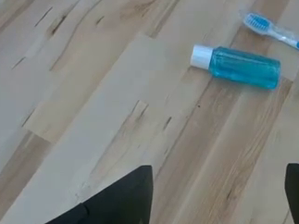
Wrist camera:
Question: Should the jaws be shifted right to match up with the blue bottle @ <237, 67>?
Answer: Yes

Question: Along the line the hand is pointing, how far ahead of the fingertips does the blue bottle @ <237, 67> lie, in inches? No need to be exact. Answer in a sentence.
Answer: The remaining forward travel before the fingers are even with the blue bottle @ <237, 67> is 8 inches.

